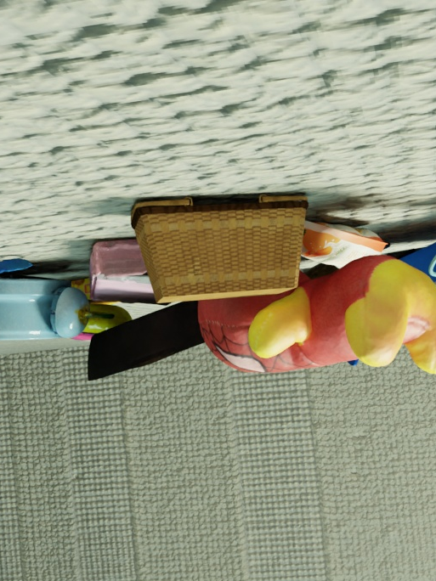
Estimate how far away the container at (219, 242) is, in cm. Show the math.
Opposite edges: (130, 222), (306, 215)
Physical span ≈ 11.8 cm
Apparent span = √((306 − 130)² + (222 − 215)²) = 176 px
Focal length ≈ 780 px
Depth = focal length × physical span / apparent span = 780 × 11.8 / 176 = 52.3 cm
